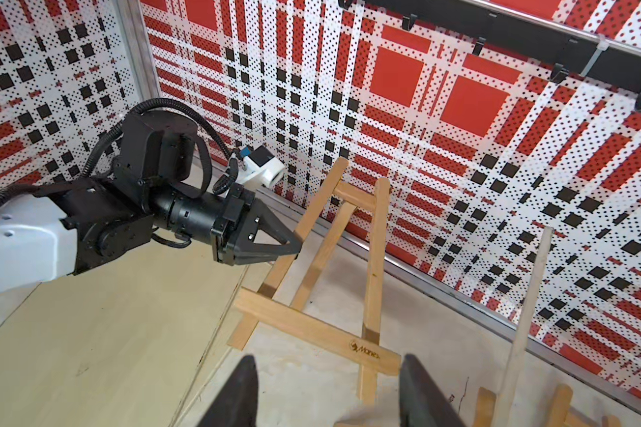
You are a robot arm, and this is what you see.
Relative to my fingers, the easel at 307,330 is on my left.
Along the camera's viewing axis, the easel at 307,330 is 33.2cm out.
